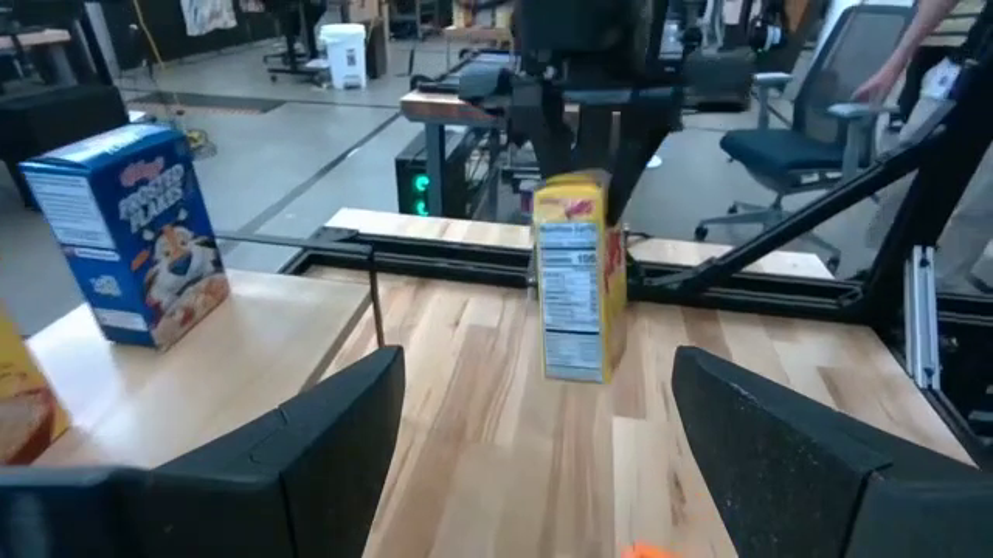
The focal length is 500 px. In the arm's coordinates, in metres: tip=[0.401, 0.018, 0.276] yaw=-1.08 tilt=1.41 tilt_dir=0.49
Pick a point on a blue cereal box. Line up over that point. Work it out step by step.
Blue cereal box: pixel (115, 188)
Spot straight below the gripper: below the picture
Error right in the picture ≈ -0.221 m
Error up in the picture ≈ 0.175 m
Picture right, in the arm's axes = (cos(yaw), sin(yaw)) = (cos(-1.08), sin(-1.08)) = (0.471, -0.882)
Picture up, in the arm's axes = (-sin(yaw), cos(yaw)) = (0.882, 0.471)
Move = error right * picture right + error up * picture up = -0.221 * (0.471, -0.882) + 0.175 * (0.882, 0.471) = (0.050, 0.277) m
Target = tip + move = (0.401, 0.018) + (0.050, 0.277) = (0.451, 0.295) m
Distance to move = sqrt(0.050^2 + 0.277^2) = 0.281 m
Lined up before moving (within 0.02 m)? 0.281 >= 0.02, so no
